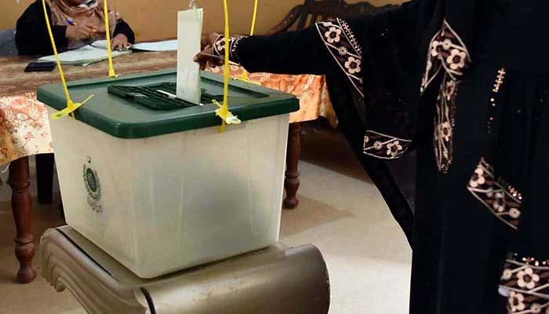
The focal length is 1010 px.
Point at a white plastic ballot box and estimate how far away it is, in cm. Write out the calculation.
Location: (169, 169)
Opposite edges: (56, 153), (282, 184)
Apparent size = sqrt((282 - 56)^2 + (184 - 153)^2) = 228 px
Real size ≈ 47.0 cm
Distance = focal length * real size / apparent size = 1010 * 47.0 / 228 = 208.2 cm
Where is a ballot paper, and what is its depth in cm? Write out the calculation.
Location: (188, 54)
Opposite edges: (187, 100), (190, 9)
Apparent size = sqrt((190 - 187)^2 + (100 - 9)^2) = 91 px
Real size ≈ 19.0 cm
Distance = focal length * real size / apparent size = 1010 * 19.0 / 91 = 210.9 cm
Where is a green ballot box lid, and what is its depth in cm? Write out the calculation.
Location: (161, 105)
Opposite edges: (39, 100), (298, 103)
Apparent size = sqrt((298 - 39)^2 + (103 - 100)^2) = 259 px
Real size ≈ 53.6 cm
Distance = focal length * real size / apparent size = 1010 * 53.6 / 259 = 209.0 cm
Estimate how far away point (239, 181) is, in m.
2.115
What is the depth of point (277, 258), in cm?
216.8
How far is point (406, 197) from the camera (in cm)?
236.6
